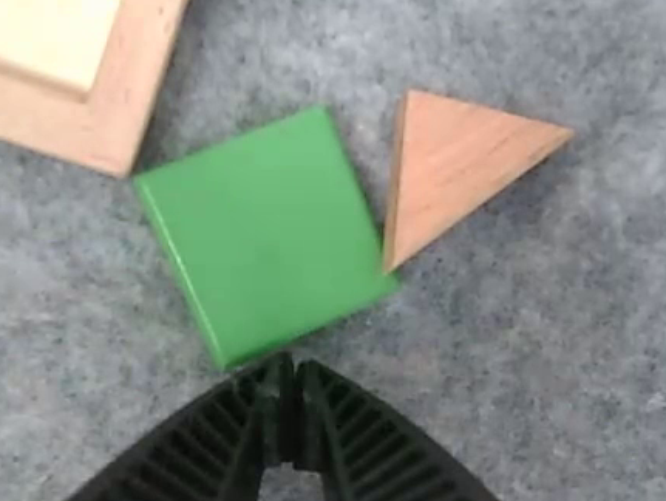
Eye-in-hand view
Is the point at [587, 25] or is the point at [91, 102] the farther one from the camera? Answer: point at [587, 25]
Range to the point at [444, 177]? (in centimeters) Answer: 12.6
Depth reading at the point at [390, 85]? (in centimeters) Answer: 13.3
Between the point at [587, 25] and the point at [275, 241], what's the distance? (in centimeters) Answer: 7.8
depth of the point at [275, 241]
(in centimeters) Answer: 12.0
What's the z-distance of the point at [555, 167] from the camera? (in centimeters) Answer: 13.9
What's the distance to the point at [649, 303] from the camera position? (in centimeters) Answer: 14.3
